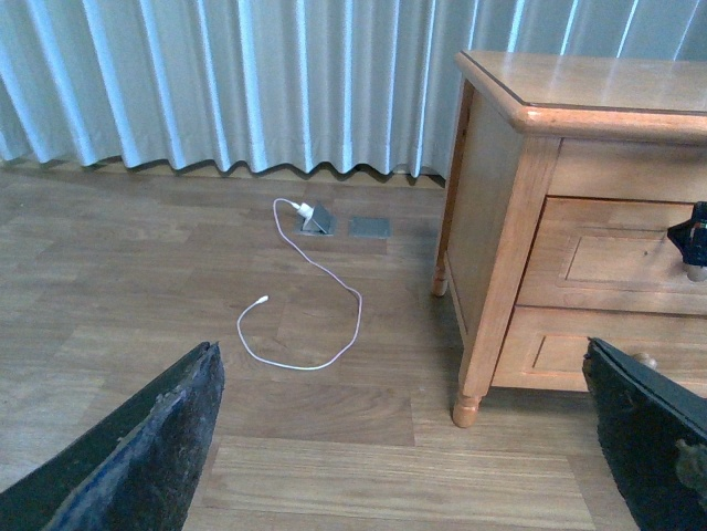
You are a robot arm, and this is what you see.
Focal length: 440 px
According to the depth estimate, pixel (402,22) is 1.31 m from the camera.
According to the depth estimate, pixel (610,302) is 0.55 m from the camera.
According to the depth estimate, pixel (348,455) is 0.67 m from the camera.
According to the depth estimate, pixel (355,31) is 1.33 m from the camera.
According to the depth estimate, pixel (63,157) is 1.57 m from the camera.
